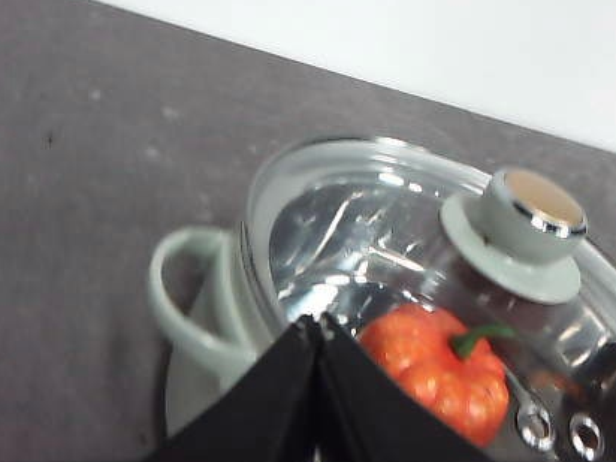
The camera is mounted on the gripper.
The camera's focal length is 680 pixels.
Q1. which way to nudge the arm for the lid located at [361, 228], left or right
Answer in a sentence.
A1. The answer is right.

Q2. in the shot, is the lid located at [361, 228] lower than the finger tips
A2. No.

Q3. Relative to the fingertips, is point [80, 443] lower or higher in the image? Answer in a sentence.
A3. Point [80, 443] is lower in the image.

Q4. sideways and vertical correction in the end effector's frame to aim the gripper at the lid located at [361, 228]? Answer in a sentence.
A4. Go 2.7 centimetres to the right and 8.4 centimetres down.

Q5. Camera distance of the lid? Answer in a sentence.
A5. That's 39.8 centimetres.

